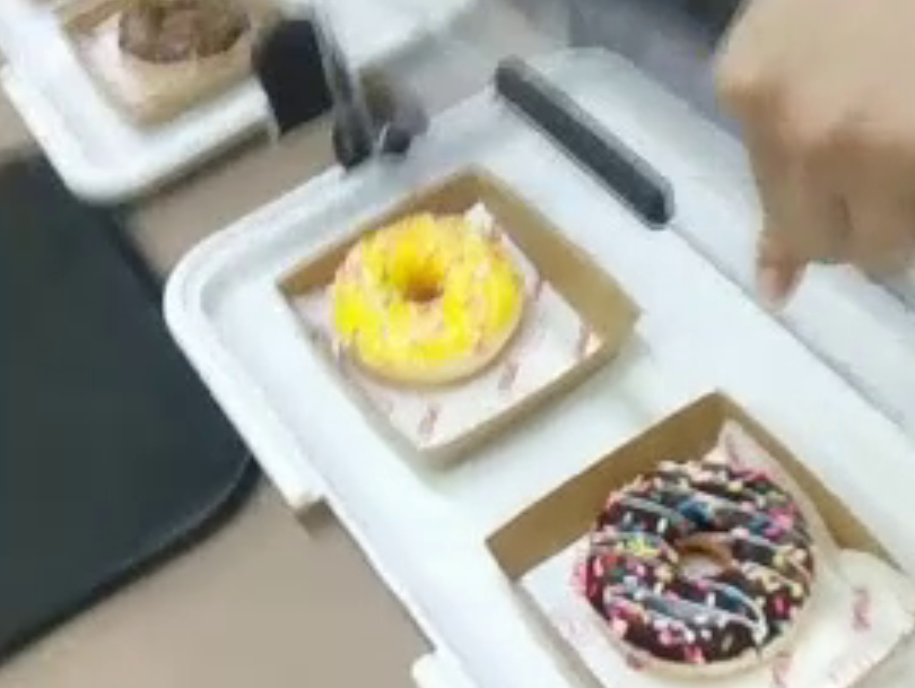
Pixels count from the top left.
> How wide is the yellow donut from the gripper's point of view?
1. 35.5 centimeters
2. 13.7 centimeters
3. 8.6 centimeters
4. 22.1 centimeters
3
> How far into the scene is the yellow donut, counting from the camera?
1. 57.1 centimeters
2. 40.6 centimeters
1
